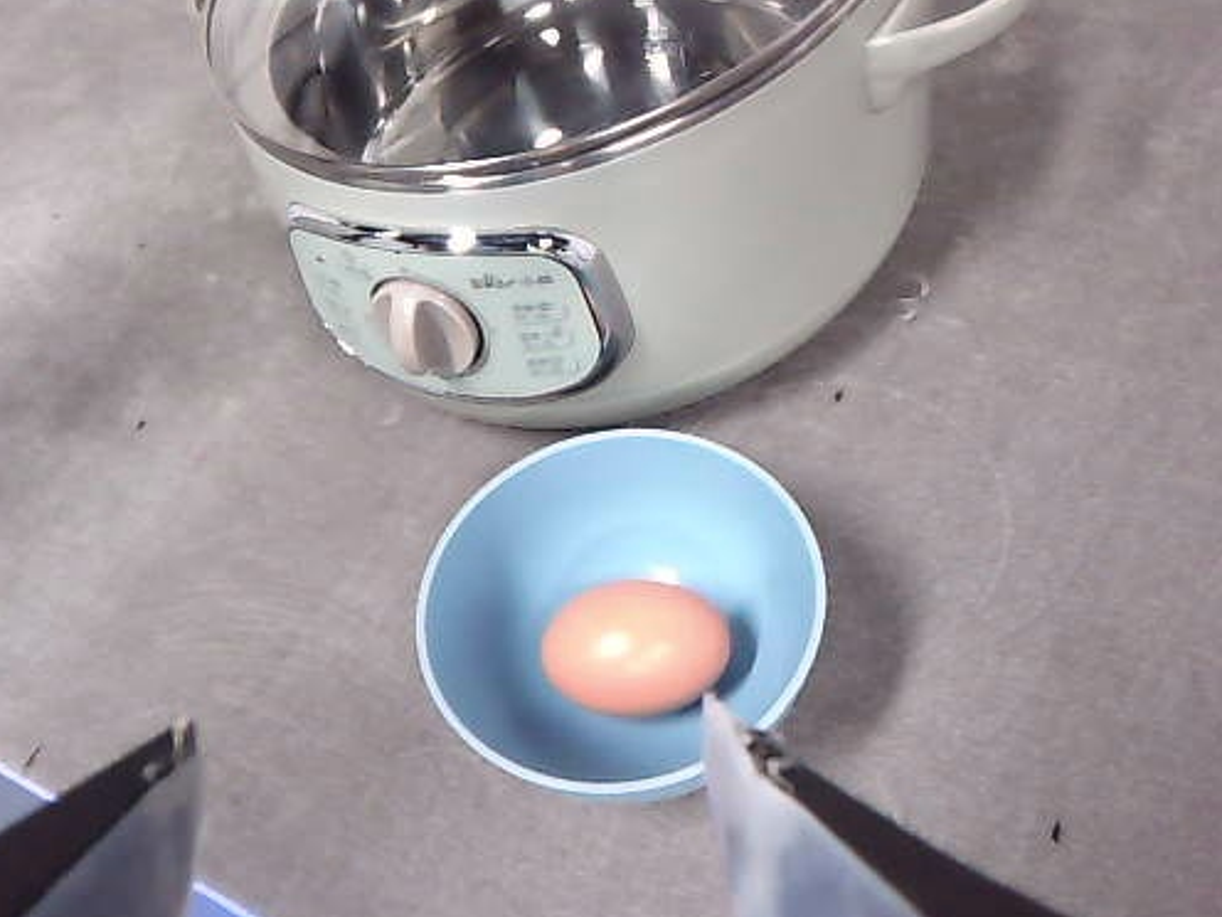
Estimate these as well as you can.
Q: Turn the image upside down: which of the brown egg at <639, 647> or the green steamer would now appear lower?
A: the green steamer
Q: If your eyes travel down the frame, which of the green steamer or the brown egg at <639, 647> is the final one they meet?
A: the brown egg
